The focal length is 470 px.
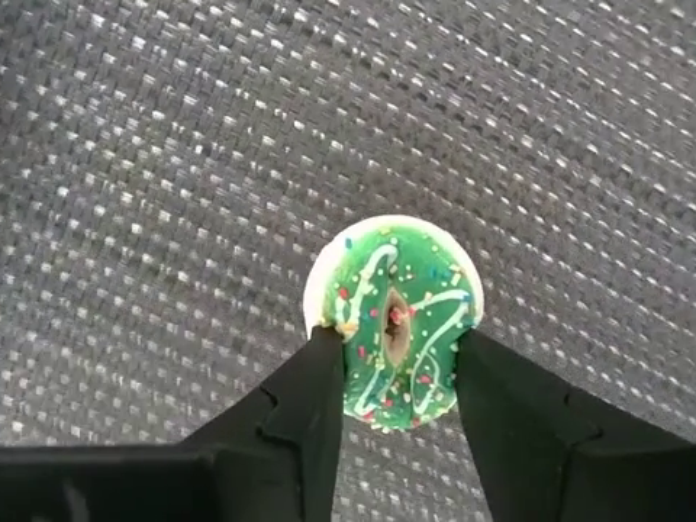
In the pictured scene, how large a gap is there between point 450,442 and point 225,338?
0.070m

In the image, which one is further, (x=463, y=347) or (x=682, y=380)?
(x=682, y=380)

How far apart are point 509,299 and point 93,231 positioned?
0.110 meters

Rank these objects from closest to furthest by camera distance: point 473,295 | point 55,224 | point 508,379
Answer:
point 508,379
point 473,295
point 55,224

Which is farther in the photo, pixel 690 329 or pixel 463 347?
pixel 690 329

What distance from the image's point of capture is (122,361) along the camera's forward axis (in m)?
0.131

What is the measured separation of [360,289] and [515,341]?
0.052 meters

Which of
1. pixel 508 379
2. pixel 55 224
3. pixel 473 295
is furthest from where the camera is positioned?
pixel 55 224

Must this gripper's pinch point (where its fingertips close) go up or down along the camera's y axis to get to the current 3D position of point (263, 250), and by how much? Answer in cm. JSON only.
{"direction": "up", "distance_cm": 2.2}

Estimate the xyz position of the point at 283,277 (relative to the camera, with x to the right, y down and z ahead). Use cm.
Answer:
(-1.7, 0.4, 12.4)

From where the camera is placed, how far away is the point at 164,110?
0.116m

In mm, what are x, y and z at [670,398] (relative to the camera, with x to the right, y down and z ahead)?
(91, 39, 130)

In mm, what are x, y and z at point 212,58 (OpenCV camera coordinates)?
(-32, -48, 113)

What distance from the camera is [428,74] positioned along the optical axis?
11.2cm

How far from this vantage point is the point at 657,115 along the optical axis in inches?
4.44

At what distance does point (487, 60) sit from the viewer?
11.1cm

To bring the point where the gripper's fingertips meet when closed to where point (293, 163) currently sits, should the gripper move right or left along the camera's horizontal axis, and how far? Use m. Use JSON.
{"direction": "left", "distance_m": 0.026}

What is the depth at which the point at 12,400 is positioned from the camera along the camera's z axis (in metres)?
0.135

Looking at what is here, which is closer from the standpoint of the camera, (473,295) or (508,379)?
(508,379)

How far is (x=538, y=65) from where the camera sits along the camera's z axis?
0.364ft

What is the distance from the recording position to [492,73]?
0.112m

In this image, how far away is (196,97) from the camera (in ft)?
0.376

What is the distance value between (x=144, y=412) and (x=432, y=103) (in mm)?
115

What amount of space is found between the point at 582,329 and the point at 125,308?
12.3 centimetres

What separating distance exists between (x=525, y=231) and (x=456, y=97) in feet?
0.124

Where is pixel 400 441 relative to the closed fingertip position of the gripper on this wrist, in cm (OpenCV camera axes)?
(0.2, 3.2, 2.6)

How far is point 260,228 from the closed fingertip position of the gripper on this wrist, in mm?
47
